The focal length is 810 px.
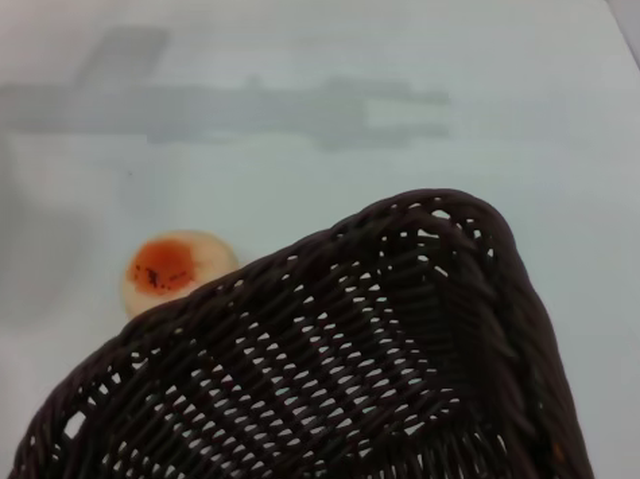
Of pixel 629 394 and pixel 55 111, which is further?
pixel 55 111

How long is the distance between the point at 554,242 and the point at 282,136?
0.601ft

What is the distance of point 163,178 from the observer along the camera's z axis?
1.612ft

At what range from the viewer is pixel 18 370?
1.285 feet

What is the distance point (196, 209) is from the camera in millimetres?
472

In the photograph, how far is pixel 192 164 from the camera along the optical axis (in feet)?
1.643

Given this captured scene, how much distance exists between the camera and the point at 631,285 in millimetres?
436

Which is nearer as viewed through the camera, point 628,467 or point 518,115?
point 628,467

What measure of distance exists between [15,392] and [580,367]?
10.53 inches

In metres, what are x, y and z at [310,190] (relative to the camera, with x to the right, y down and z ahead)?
(-0.006, -0.029, 0.485)

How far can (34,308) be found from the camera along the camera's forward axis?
418 mm

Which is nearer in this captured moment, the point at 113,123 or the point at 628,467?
the point at 628,467

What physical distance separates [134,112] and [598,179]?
11.73 inches

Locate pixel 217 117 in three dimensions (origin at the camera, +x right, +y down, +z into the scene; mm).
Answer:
(-66, -79, 536)

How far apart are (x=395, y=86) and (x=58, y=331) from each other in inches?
11.08

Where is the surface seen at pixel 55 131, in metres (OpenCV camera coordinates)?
(-0.163, -0.067, 0.522)

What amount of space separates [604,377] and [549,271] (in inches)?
2.78

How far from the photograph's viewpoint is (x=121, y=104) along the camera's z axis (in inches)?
21.45

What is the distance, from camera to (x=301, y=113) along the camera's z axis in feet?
1.777

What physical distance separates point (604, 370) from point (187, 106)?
12.19 inches

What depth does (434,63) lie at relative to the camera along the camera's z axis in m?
0.588
